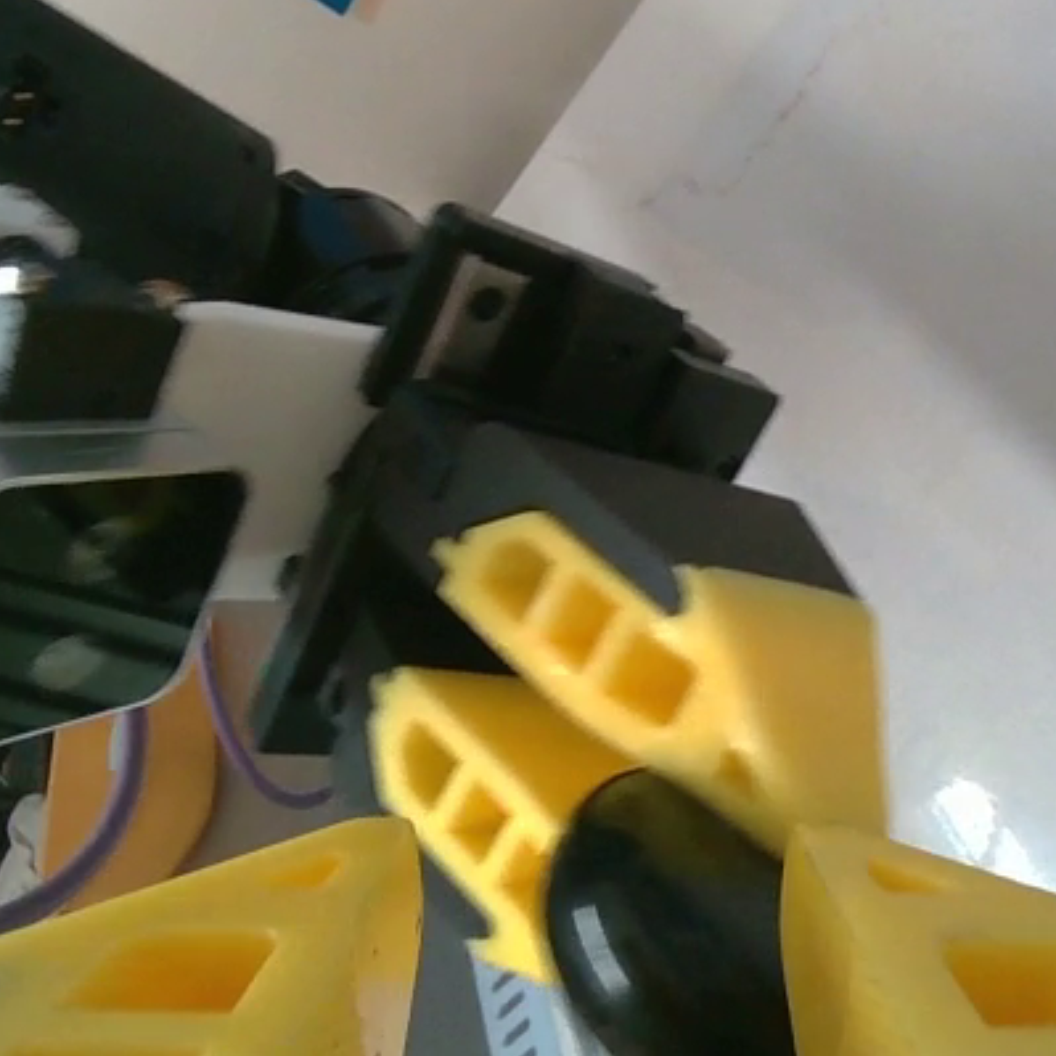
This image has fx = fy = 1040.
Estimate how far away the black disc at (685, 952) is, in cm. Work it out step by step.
Physical size ~ 2.0 cm
Edge pixels: (554, 964), (778, 944)
Apparent size = sqrt((778 - 554)**2 + (964 - 944)**2) = 225 px
Depth = focal length * physical size / apparent size = 1040 * 2.0 / 225 = 9.2 cm
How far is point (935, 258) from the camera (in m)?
0.37
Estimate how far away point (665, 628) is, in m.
0.12
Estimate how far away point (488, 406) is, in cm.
16.2
